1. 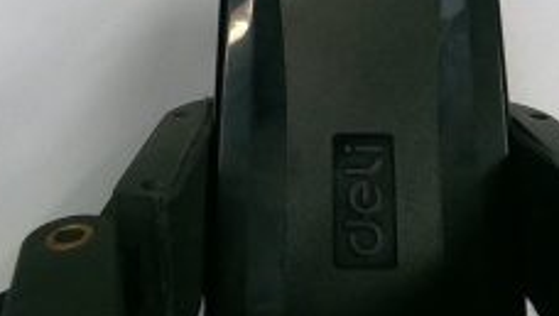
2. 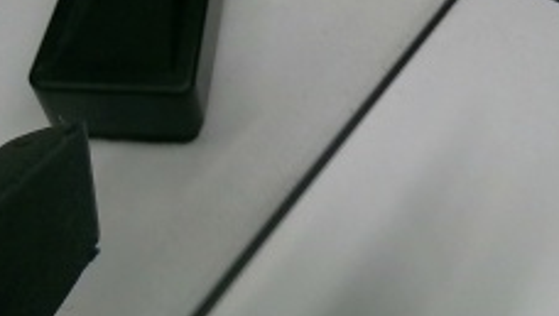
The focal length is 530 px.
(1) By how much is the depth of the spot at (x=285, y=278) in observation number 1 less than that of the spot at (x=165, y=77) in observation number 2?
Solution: 9 cm
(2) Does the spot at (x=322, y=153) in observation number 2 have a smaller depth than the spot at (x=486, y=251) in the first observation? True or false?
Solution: false
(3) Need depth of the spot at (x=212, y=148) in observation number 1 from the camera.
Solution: 8 cm
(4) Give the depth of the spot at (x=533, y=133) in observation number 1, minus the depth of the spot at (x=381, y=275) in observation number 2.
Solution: -8 cm
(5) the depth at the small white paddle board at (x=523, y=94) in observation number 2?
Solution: 19 cm
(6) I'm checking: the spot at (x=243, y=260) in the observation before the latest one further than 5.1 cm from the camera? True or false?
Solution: true
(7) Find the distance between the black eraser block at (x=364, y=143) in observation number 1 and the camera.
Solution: 8 cm
